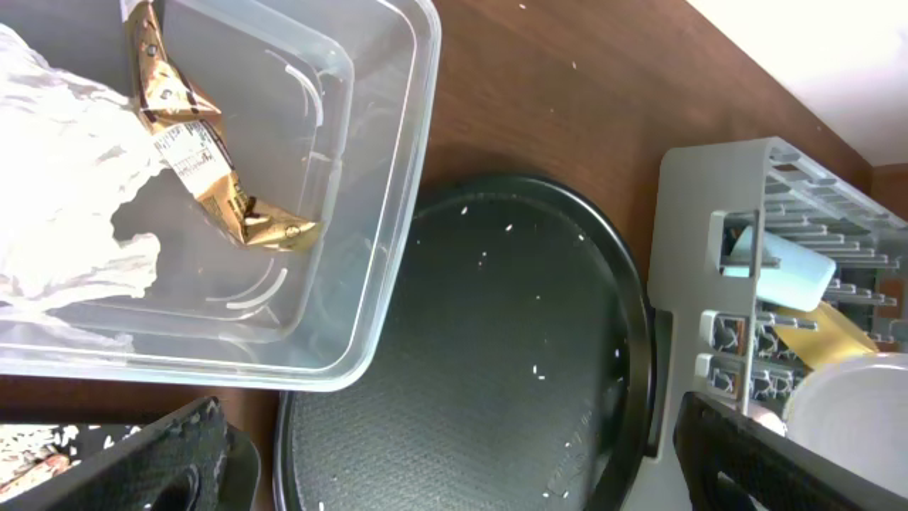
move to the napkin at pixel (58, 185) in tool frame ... 17.1 cm left, 1.3 cm up and 11.9 cm forward
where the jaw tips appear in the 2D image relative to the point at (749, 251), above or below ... below
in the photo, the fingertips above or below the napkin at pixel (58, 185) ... below
